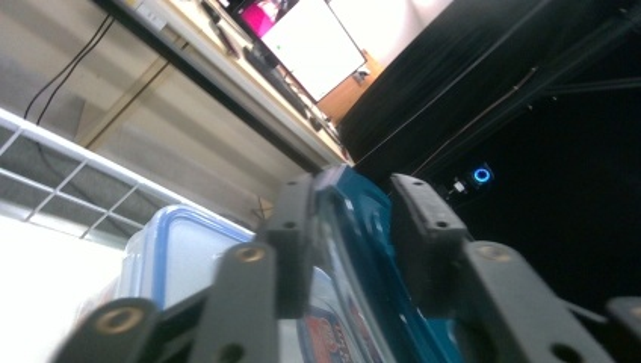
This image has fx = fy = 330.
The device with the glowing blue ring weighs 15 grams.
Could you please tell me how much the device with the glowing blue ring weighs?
15 grams
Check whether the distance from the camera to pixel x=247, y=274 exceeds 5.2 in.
no
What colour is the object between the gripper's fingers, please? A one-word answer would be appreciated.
Teal
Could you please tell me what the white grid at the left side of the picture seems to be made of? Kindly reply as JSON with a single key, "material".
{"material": "metal wire"}
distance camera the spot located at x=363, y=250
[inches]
3.6 in
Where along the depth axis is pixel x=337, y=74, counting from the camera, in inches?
66.8 in
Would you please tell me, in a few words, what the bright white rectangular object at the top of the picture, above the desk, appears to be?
A computer monitor
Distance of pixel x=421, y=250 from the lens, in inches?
3.1 in
